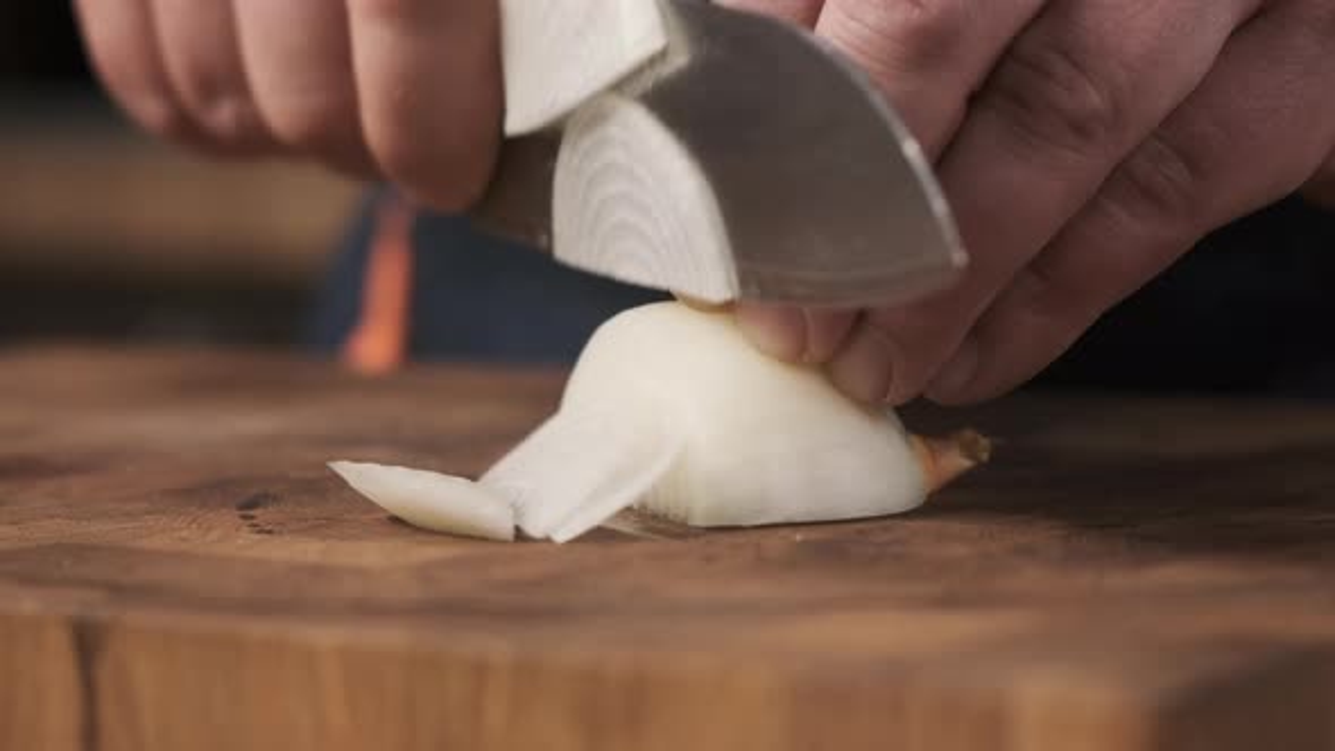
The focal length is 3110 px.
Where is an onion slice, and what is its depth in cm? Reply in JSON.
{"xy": [433, 498], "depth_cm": 43.6}
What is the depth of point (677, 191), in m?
0.44
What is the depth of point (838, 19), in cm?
43.2
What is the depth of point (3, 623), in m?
0.39
